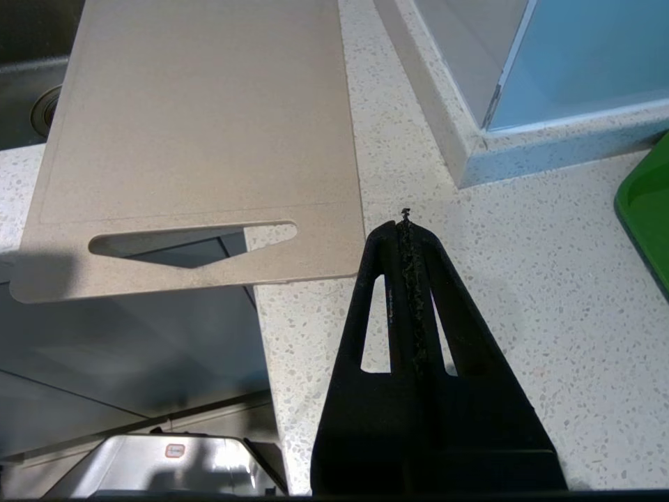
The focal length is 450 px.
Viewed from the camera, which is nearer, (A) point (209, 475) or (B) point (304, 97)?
(B) point (304, 97)

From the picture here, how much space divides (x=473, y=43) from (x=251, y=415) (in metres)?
0.967

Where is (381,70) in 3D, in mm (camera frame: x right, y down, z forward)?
(45, -172, 426)

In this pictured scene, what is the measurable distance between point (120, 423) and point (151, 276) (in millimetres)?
716

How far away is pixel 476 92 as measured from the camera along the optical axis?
318 mm

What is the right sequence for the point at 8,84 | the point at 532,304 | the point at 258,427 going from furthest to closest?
the point at 258,427 > the point at 8,84 > the point at 532,304

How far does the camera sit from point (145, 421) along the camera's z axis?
93.0cm

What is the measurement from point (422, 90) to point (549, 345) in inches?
9.12

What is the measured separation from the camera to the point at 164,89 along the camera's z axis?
411 millimetres

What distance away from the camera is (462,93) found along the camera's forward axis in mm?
339

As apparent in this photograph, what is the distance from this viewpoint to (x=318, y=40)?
0.446m

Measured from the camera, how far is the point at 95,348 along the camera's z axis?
528 millimetres

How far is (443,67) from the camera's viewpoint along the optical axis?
1.166 feet

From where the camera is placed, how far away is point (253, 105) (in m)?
0.400

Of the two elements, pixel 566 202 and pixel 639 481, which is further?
pixel 566 202

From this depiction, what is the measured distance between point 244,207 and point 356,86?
6.43 inches

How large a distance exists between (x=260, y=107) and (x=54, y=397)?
0.542 metres

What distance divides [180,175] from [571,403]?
328 mm

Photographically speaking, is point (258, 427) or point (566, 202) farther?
point (258, 427)

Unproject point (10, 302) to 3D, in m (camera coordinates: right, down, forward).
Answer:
(-0.275, 0.044, 0.392)

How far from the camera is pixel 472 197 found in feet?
1.171

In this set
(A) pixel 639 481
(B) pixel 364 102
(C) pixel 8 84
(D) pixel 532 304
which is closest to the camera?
(A) pixel 639 481

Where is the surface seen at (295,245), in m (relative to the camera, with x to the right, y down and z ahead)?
(-0.029, -0.004, 0.331)
